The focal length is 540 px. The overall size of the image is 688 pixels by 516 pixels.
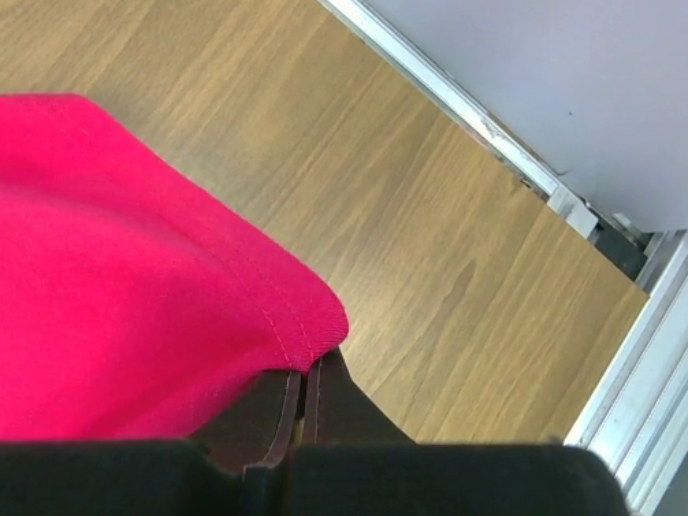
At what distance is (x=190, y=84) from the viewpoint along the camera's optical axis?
0.289 meters

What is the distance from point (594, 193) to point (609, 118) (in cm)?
8.3

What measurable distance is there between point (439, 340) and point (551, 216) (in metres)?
0.110

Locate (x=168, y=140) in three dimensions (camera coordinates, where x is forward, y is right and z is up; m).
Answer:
(0.284, -0.093, 0.062)

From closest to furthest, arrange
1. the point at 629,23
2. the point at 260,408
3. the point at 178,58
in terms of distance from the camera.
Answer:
1. the point at 260,408
2. the point at 629,23
3. the point at 178,58

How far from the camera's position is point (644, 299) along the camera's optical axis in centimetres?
36.7

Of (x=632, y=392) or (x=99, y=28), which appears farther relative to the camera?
(x=632, y=392)

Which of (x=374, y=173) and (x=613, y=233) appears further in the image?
(x=613, y=233)

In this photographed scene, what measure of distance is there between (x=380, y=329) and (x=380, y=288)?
24mm

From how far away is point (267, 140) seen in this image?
29.9 cm

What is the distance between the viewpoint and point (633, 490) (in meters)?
0.360

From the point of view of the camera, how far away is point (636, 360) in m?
0.366

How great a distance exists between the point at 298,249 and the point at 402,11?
162 millimetres

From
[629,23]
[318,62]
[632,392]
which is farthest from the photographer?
[632,392]

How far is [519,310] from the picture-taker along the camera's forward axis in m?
0.340

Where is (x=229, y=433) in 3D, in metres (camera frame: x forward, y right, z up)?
(0.082, -0.018, -0.027)

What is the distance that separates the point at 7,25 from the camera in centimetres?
26.5

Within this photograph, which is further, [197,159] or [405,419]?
[405,419]

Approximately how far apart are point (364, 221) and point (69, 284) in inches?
6.43

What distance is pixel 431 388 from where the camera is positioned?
322 millimetres

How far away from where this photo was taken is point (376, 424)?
85 millimetres

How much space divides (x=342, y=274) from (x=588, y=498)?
27.7 centimetres

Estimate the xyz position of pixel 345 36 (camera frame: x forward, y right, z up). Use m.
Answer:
(0.313, 0.001, 0.127)
